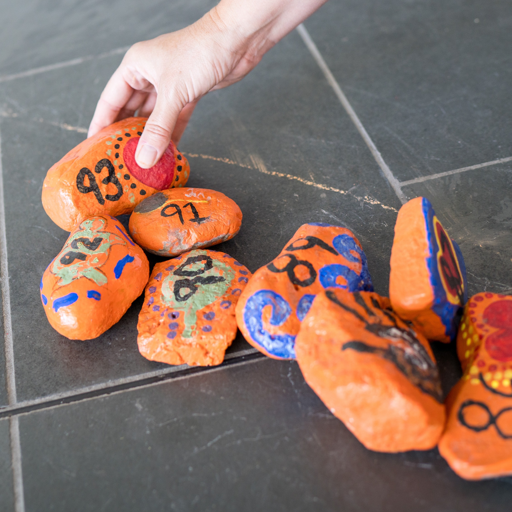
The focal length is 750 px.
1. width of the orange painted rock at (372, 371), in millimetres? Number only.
83
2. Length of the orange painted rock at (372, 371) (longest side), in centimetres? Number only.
13.5
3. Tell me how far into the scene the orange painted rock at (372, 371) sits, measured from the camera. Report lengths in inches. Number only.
20.6
